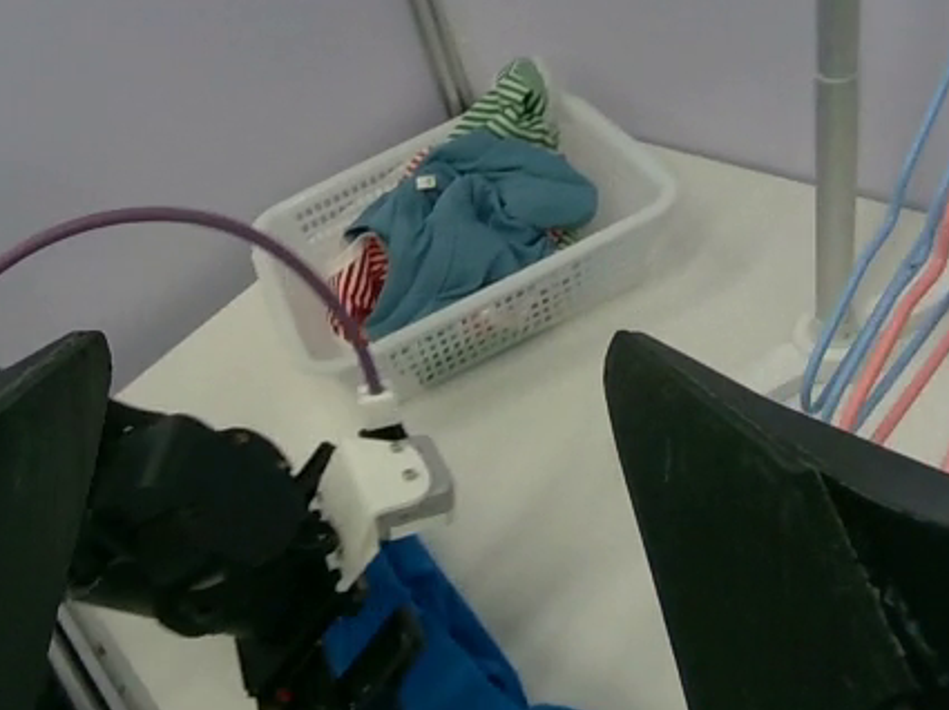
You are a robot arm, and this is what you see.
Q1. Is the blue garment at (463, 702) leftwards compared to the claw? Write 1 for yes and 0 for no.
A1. 0

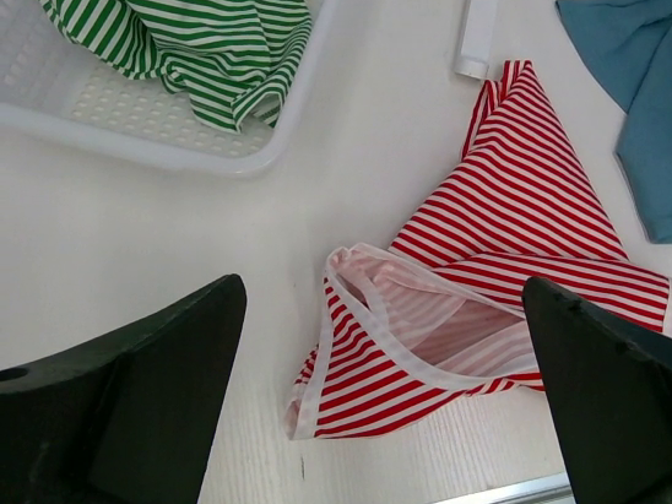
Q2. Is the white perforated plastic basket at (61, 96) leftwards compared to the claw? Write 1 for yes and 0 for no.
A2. 1

